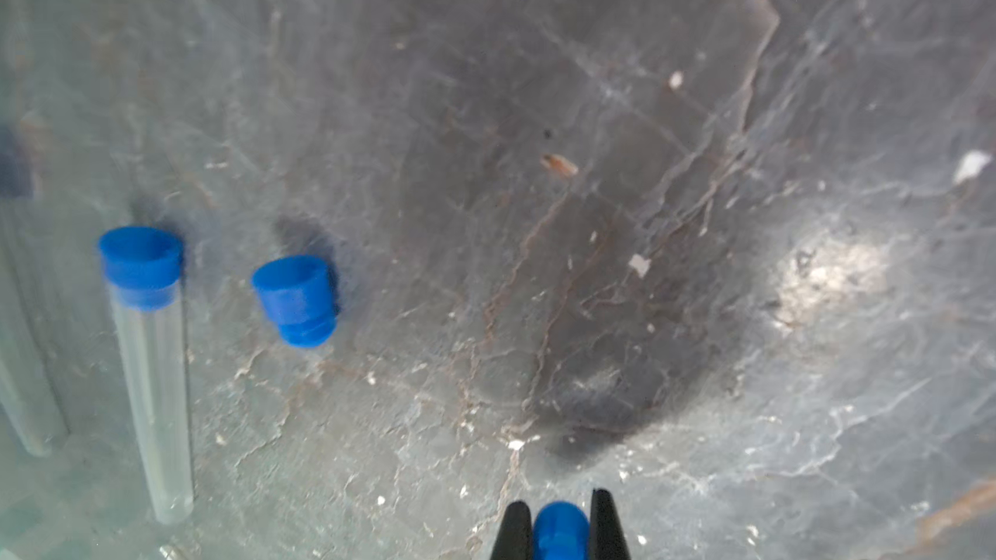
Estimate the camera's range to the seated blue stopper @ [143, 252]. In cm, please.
Estimated at 11.3 cm.
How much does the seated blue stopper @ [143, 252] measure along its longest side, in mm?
24 mm end to end.
